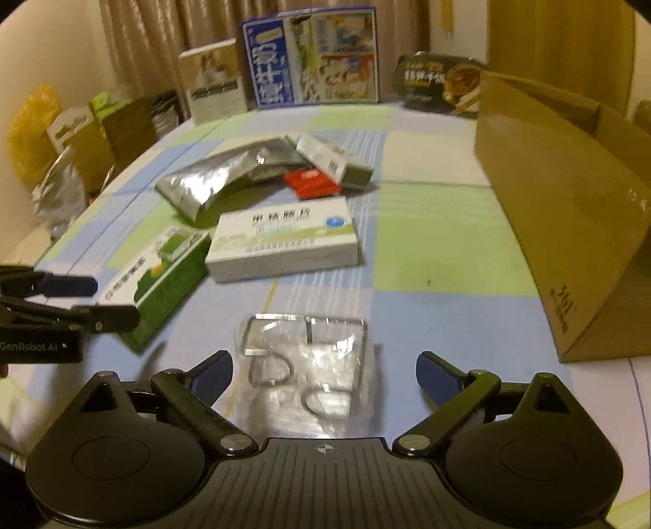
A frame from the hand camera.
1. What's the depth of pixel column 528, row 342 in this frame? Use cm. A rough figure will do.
About 17 cm.
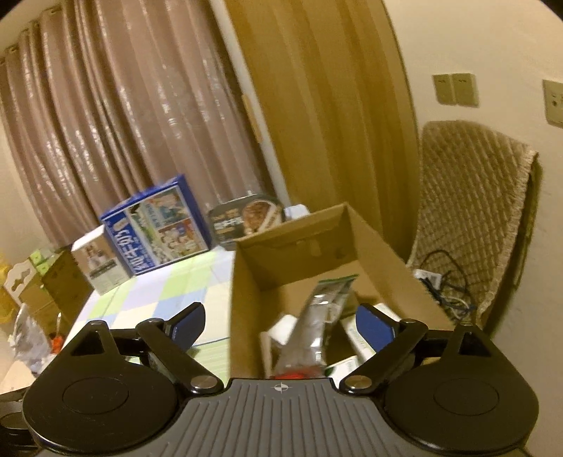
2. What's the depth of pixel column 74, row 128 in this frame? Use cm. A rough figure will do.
About 119 cm.
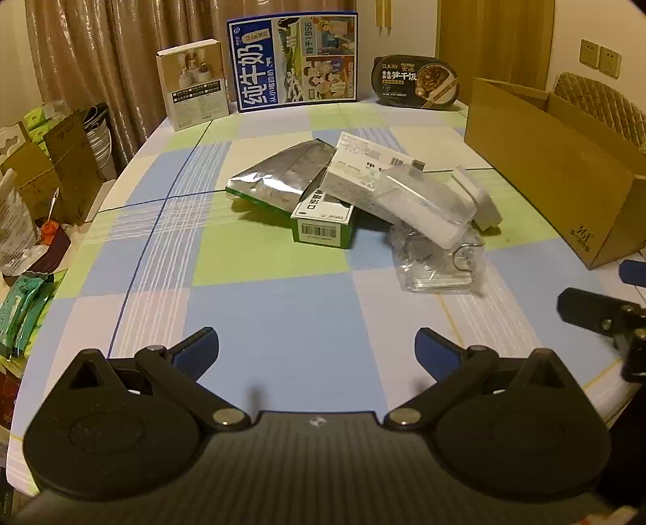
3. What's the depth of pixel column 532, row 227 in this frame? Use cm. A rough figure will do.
About 31 cm.
